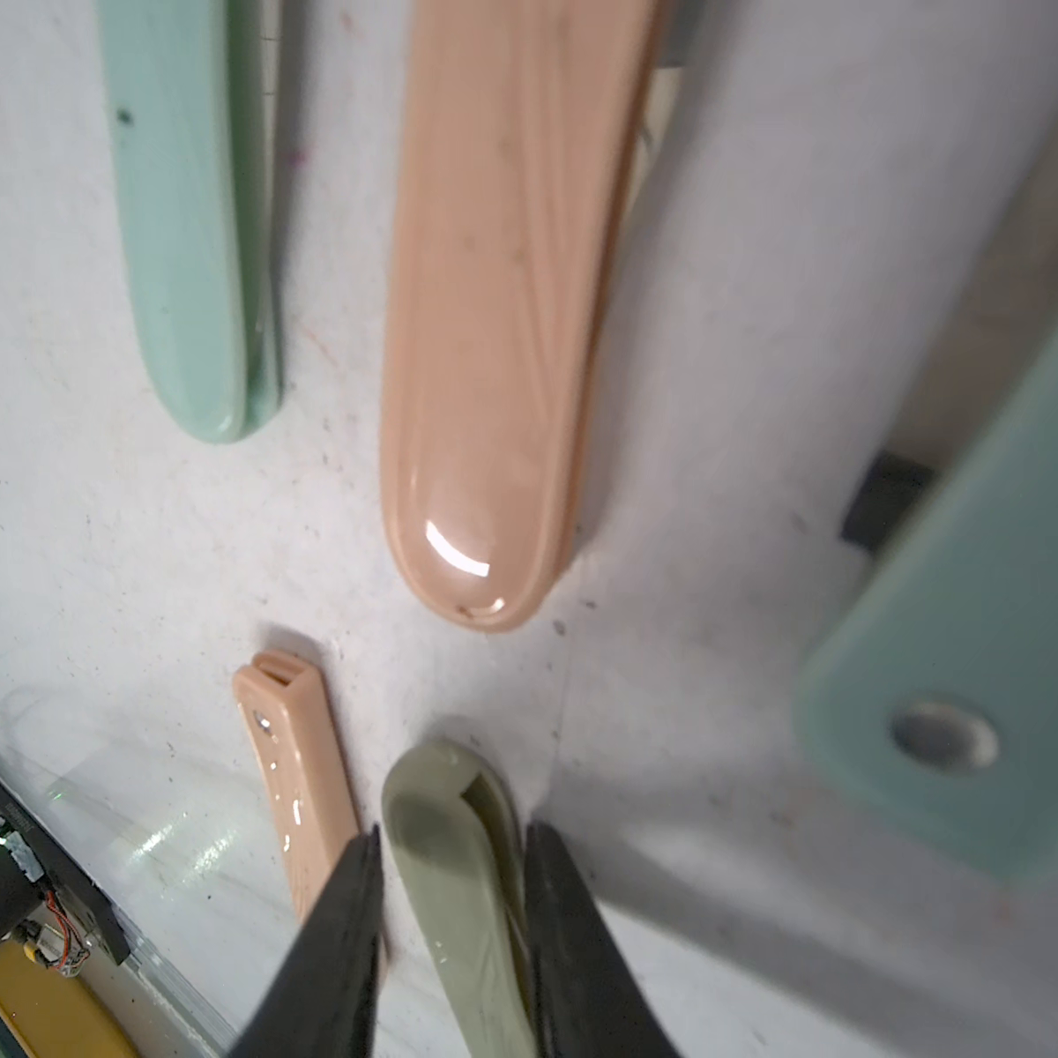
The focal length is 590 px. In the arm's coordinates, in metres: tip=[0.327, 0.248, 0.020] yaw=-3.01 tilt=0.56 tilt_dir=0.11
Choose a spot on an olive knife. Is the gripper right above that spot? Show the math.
Olive knife: at (432, 805)
Spot straight below the gripper: (452, 868)
Error right in the image ≈ -0.004 m
Error up in the image ≈ 0.012 m
Image right, in the arm's axes = (cos(yaw), sin(yaw)) = (cos(-3.01), sin(-3.01)) = (-0.991, -0.131)
Image up, in the arm's axes = (-sin(yaw), cos(yaw)) = (0.131, -0.991)
Move = error right × image right + error up × image up = -0.004 × (-0.991, -0.131) + 0.012 × (0.131, -0.991) = (0.006, -0.011) m
Goal = tip + move = (0.327, 0.248) + (0.006, -0.011) = (0.333, 0.237) m
Distance to move = √(0.006² + (-0.011)²) = 0.013 m
Lined up (within 0.02 m)? 0.013 < 0.02, so yes
